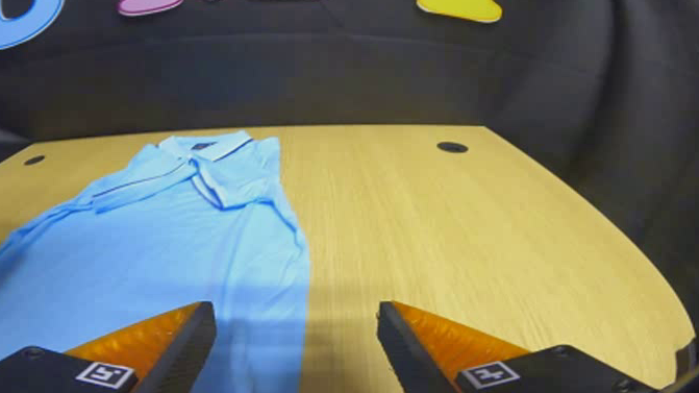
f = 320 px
**Please compare point (508, 256) and point (227, 160) and say which is nearer to the camera.
A. point (508, 256) B. point (227, 160)**
A. point (508, 256)

**Please compare point (54, 285) and point (407, 15) and say which is nearer to the camera.
A. point (407, 15) B. point (54, 285)**
B. point (54, 285)

**Please compare point (474, 317) and point (532, 124) and say which is nearer to the camera.
A. point (474, 317) B. point (532, 124)**
A. point (474, 317)

**Could you check if point (136, 120) is closer to the camera than 1000 mm?
A. Yes B. No**
A. Yes

